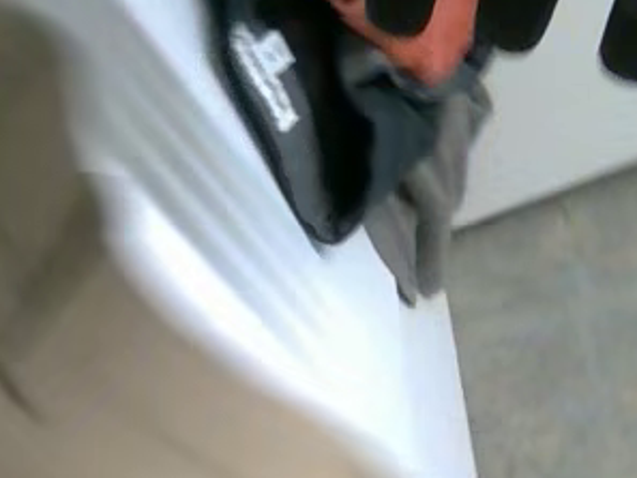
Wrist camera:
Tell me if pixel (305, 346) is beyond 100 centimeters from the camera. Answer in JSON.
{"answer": false}
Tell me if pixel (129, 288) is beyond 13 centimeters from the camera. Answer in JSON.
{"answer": true}
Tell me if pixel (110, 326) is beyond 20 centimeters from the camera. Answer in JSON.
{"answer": true}
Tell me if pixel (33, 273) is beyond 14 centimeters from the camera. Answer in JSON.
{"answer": true}
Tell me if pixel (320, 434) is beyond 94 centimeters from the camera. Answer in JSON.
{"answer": false}
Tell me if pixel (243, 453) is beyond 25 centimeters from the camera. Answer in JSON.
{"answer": true}
